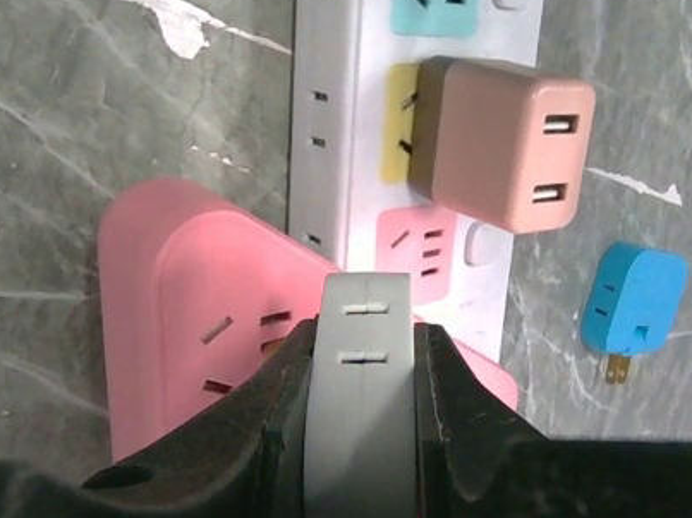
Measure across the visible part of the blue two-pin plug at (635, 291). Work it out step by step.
Actual size ≈ 5.5 cm
Edge pixels: (617, 354), (649, 249)
Apparent size = √((649 - 617)² + (354 - 249)²) = 110 px
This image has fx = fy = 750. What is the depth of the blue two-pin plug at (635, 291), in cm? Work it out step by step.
Distance = focal length × actual size / apparent size = 750 × 5.5 / 110 = 37.5 cm
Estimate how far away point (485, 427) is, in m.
0.090
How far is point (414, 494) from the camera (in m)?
0.107
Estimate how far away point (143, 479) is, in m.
0.074
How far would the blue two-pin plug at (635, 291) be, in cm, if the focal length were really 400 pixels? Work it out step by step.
Distance = focal length × actual size / apparent size = 400 × 5.5 / 110 = 20.0 cm
